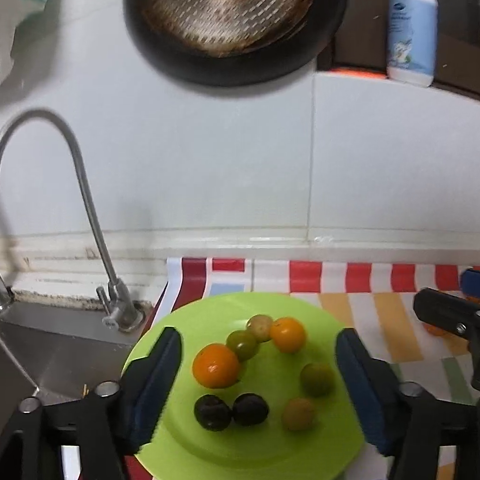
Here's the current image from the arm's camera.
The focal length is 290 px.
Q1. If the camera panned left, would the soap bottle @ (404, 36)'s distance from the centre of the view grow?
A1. yes

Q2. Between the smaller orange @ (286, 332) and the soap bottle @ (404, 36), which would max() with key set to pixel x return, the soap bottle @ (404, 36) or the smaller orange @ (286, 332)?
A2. the soap bottle

